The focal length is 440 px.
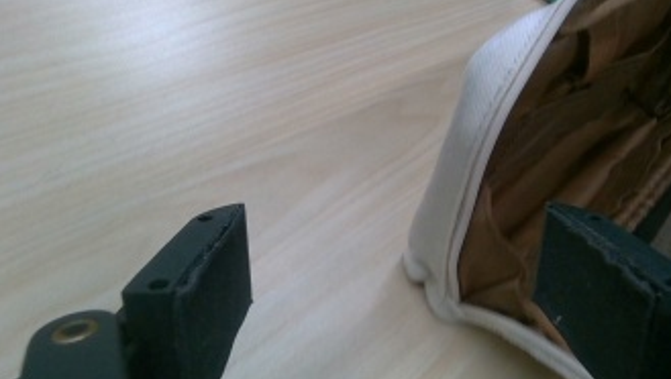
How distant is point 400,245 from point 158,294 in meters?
0.147

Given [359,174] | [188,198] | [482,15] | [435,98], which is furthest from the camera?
[482,15]

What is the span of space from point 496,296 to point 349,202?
7.9 cm

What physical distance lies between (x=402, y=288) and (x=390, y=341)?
0.024 m

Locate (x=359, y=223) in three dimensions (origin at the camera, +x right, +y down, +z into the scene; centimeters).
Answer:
(1.1, 1.6, 20.5)

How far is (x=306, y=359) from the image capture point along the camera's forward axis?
6.48 inches

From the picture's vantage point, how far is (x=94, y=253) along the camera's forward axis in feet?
0.575

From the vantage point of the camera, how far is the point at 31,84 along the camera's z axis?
22.0 centimetres

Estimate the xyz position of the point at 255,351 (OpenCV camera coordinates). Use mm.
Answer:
(-29, 60, 163)

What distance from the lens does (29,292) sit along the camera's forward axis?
0.533 feet

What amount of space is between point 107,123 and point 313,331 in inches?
5.45

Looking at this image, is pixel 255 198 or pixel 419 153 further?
pixel 419 153

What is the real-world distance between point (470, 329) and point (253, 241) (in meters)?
0.099

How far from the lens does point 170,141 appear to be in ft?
0.702

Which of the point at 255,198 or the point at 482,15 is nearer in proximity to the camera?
the point at 255,198

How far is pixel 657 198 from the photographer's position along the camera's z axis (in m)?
0.175

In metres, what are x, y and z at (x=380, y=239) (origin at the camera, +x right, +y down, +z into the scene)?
(0.021, 0.023, 0.202)

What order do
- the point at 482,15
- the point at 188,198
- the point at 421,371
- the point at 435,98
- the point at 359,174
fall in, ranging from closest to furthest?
the point at 421,371, the point at 188,198, the point at 359,174, the point at 435,98, the point at 482,15

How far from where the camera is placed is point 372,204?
213mm

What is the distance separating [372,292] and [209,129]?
0.113 metres

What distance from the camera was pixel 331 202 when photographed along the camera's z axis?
209 millimetres

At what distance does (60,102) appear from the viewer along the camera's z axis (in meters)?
0.216

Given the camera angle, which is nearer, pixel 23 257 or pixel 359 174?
pixel 23 257
